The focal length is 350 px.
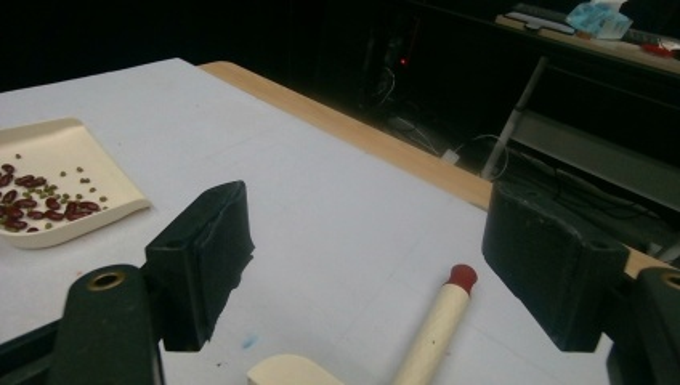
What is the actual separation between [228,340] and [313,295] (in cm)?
6.9

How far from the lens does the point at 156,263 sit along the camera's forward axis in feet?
0.215

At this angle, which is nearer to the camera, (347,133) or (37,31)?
(347,133)

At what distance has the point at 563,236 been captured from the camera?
7.1 cm

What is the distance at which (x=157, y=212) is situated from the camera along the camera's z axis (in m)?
0.316

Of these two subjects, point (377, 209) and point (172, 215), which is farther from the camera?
point (377, 209)

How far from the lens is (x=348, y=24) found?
138.7 centimetres

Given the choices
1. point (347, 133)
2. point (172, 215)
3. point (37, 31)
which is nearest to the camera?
point (172, 215)

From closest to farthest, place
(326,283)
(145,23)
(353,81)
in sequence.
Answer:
(326,283) → (145,23) → (353,81)

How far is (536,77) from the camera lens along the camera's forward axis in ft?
4.411

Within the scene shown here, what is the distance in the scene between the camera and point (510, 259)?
0.087 metres

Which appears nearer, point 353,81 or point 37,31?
point 37,31

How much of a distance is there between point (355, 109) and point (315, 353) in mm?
1569

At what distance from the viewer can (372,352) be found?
0.801 ft

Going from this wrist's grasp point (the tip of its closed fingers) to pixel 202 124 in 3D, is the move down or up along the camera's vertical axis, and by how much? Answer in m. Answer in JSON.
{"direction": "up", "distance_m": 0.093}

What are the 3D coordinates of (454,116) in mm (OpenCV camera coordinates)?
(595, -392, 1797)

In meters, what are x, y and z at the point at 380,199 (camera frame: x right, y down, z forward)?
(0.045, 0.008, 0.378)

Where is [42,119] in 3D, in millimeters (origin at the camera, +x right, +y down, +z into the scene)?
(-345, -84, 402)

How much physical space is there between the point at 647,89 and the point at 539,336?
138.8 centimetres

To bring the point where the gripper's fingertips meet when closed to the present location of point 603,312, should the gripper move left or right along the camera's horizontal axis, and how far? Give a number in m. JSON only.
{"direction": "right", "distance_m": 0.043}

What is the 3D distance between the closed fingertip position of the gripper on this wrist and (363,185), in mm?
282

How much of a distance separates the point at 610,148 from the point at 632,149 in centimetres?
6.9

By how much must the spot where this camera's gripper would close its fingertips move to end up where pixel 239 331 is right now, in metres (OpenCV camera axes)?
(-0.078, 0.090, 0.129)

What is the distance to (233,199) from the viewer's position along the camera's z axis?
0.284ft

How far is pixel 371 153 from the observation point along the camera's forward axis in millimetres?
479

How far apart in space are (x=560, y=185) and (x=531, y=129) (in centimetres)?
44.4

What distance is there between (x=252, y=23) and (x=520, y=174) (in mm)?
1461
